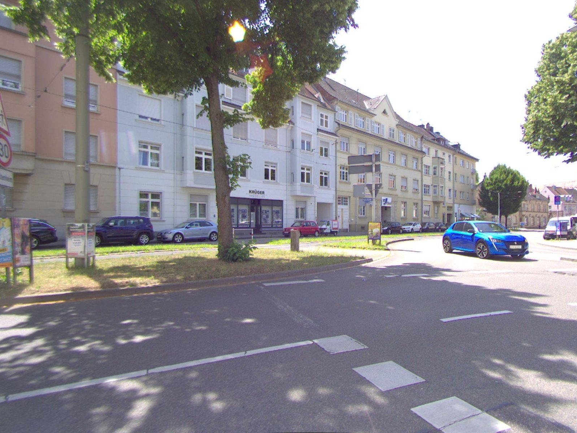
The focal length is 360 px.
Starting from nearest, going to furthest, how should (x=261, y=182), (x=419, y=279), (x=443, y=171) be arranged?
(x=419, y=279)
(x=261, y=182)
(x=443, y=171)

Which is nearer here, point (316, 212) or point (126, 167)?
point (126, 167)

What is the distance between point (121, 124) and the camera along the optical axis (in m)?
24.9

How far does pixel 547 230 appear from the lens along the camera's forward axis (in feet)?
87.6

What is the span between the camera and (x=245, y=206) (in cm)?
3244

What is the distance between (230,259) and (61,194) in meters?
17.7

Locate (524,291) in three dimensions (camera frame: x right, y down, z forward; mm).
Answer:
(4635, 1417, 6682)

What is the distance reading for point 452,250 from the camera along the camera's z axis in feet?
48.0

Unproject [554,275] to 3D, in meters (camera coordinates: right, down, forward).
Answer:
(6.76, 1.44, 8.58)

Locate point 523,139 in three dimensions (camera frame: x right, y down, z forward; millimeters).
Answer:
(17588, -5511, 25520)

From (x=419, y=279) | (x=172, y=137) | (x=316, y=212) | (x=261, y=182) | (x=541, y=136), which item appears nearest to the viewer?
(x=419, y=279)

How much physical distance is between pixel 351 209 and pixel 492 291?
3669 centimetres

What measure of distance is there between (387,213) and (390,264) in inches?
1607

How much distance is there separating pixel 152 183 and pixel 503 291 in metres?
24.3

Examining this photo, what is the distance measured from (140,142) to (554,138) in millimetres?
27140

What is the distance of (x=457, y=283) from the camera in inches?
298

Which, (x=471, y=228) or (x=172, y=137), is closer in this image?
(x=471, y=228)

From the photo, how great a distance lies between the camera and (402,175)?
52482 mm

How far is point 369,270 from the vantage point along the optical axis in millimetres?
9086

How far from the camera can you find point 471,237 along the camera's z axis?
13.9 m

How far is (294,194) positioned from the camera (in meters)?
36.3

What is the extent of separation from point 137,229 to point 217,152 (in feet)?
41.2
